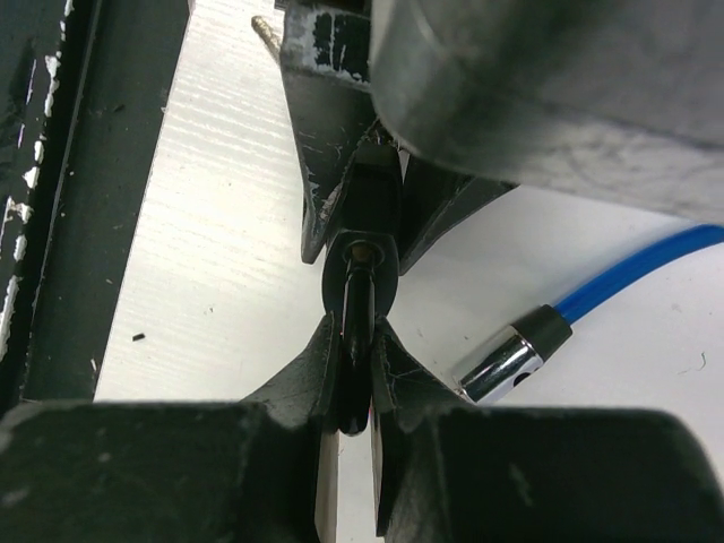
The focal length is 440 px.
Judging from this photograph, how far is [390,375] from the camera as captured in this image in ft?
0.304

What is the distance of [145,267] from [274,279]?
0.062 meters

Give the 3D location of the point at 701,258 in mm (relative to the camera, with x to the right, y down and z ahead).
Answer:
(178, -8, 229)

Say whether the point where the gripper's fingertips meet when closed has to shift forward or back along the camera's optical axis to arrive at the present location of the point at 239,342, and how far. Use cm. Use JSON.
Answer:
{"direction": "forward", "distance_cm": 7.3}

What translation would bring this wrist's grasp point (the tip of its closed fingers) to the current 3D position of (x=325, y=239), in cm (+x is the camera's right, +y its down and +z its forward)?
(-1.1, -2.9, 1.0)

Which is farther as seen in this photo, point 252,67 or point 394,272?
point 252,67

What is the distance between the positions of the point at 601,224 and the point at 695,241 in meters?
0.046

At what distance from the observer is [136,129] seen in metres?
0.211

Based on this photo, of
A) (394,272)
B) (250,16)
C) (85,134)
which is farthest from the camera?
(85,134)

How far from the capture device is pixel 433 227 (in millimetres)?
148

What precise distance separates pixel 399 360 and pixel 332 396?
0.99 inches

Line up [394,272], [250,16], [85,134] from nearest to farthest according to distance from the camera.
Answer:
[394,272], [250,16], [85,134]

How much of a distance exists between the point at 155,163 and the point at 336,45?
15.6 cm

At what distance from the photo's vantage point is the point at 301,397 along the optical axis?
0.263 feet

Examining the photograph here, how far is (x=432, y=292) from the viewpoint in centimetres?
22.3

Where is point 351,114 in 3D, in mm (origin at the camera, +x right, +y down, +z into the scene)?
(-2, -34, 94)

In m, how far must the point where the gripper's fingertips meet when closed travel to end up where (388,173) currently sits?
0.052

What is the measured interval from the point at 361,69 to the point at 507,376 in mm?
175

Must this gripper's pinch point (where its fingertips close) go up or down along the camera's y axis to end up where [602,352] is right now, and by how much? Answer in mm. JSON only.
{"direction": "down", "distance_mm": 26}

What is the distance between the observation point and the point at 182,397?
227 mm

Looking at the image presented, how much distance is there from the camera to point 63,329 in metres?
0.231

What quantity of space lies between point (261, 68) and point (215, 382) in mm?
153

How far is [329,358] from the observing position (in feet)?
0.335

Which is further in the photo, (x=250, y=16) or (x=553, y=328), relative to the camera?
(x=553, y=328)

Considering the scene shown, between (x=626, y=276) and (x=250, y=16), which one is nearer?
(x=250, y=16)

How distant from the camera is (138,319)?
0.216 metres

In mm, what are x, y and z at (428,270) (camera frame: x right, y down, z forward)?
(33, -1, 221)
